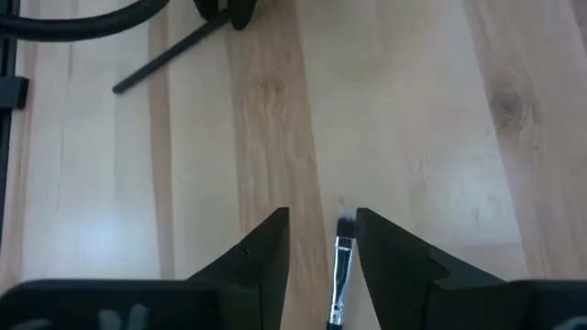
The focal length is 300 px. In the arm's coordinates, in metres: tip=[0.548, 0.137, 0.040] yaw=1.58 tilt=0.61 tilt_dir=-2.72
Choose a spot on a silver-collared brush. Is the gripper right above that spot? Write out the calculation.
Silver-collared brush: pixel (344, 261)
Spot straight below the gripper: (337, 219)
Error right in the picture ≈ 0.003 m
Error up in the picture ≈ -0.020 m
Picture right, in the arm's axes = (cos(yaw), sin(yaw)) = (cos(1.58), sin(1.58)) = (-0.009, 1.000)
Picture up, in the arm's axes = (-sin(yaw), cos(yaw)) = (-1.000, -0.009)
Move = error right × picture right + error up × picture up = 0.003 × (-0.009, 1.000) + (-0.020) × (-1.000, -0.009) = (0.020, 0.003) m
New position = tip + move = (0.548, 0.137) + (0.020, 0.003) = (0.568, 0.140) m
Distance to move = √(0.020² + 0.003²) = 0.02022 m
Lined up (within 0.02 m)? 0.02022 ≥ 0.02, so no
